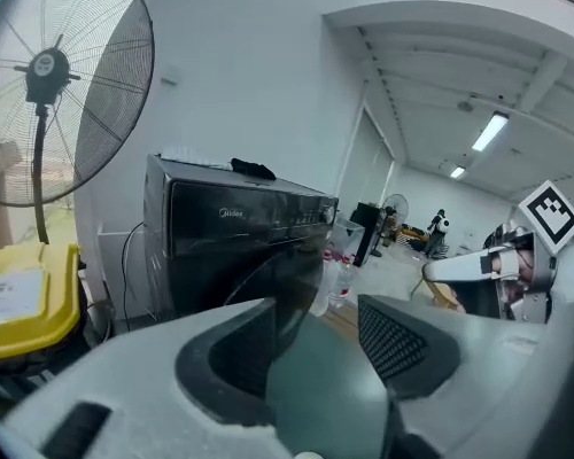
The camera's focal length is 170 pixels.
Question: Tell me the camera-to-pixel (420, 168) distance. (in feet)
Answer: 14.3

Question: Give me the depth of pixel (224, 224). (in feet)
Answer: 1.0

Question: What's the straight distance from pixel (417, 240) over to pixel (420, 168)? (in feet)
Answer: 7.8

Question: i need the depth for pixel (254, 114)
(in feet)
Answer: 3.3

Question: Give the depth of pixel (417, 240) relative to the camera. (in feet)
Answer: 14.7

